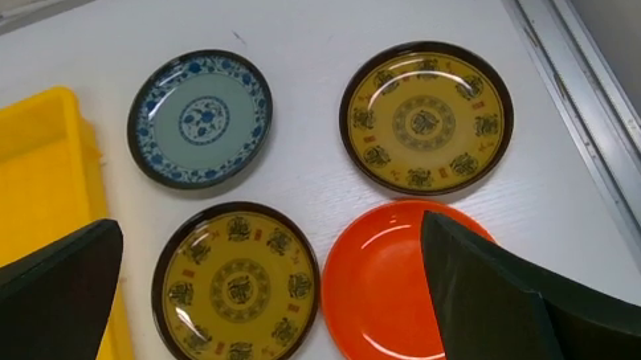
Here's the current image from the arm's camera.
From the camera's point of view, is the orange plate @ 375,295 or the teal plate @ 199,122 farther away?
The teal plate lies farther out.
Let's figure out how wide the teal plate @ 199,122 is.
Around 15 cm, I'd say.
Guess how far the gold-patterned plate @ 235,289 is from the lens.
The depth is 46 cm.
